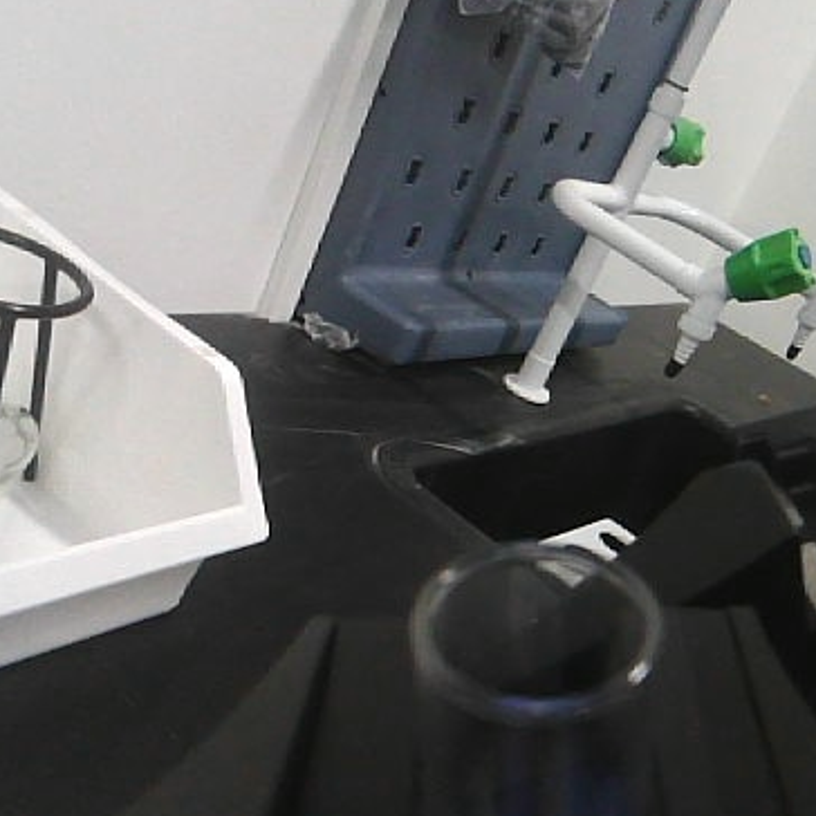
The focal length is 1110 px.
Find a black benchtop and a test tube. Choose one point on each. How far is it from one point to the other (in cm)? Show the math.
Black benchtop: at (321, 557), depth: about 60.4 cm
Test tube: at (534, 736), depth: about 8.4 cm
Offset in the image plane: about 12.2 cm
Depth offset = 60.4 - 8.4 = 52.0 cm
Straight-line distance = sqrt(offset in the image plane^2 + depth offset^2) = sqrt(12.2^2 + 52.0^2) = 53.4 cm
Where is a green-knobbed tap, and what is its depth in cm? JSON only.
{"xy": [736, 256], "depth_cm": 72.8}
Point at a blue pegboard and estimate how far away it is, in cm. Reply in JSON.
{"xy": [510, 142], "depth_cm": 96.5}
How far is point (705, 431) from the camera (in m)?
1.132
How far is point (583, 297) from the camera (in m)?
0.933
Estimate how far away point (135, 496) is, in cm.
51.0
